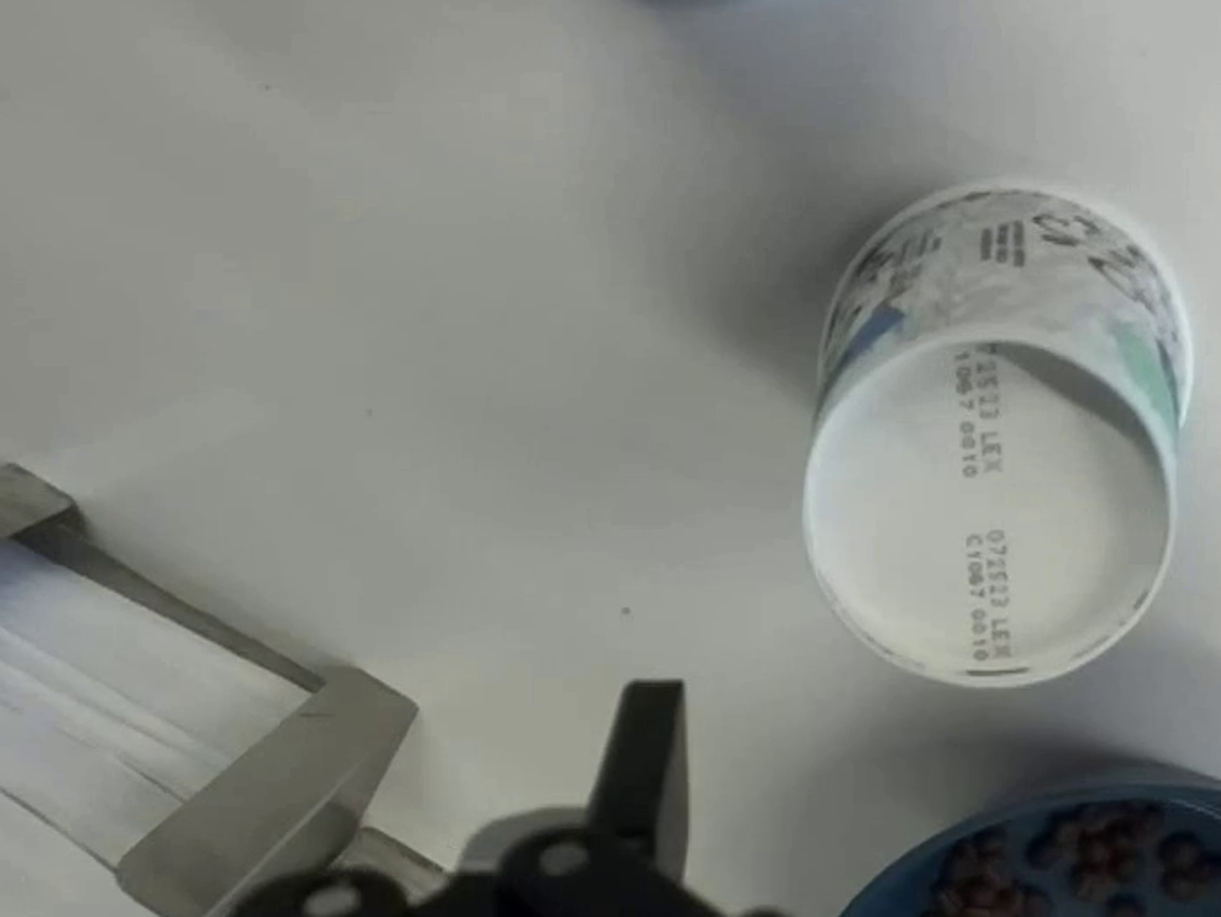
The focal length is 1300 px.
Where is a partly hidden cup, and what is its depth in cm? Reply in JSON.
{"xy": [1005, 349], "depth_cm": 21.3}
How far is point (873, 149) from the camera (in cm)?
31.0
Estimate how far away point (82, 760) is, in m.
0.327
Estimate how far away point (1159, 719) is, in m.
0.350
